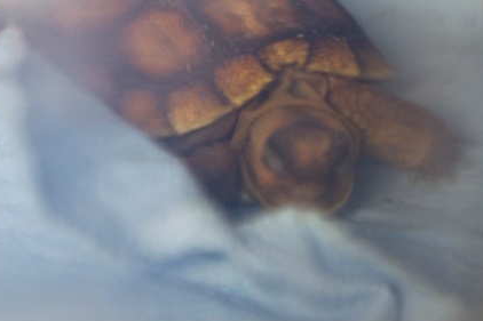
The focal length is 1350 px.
Question: What's the distance between the tortoise shell at x=194, y=30 and the spot at pixel x=182, y=53? Give it in millimeters. Format: JSON
Answer: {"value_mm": 8}

Question: What's the depth to the tortoise shell at x=194, y=30? Give it in millimeters. Format: JSON
Answer: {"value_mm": 408}

Question: How far is the spot at pixel x=350, y=103 to the spot at pixel x=298, y=222? Give it in millimeters. Format: JSON
Answer: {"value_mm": 39}

Question: How far is the spot at pixel x=335, y=190 from me, looking through this camera? Give it in millimeters. Format: JSON
Answer: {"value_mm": 410}

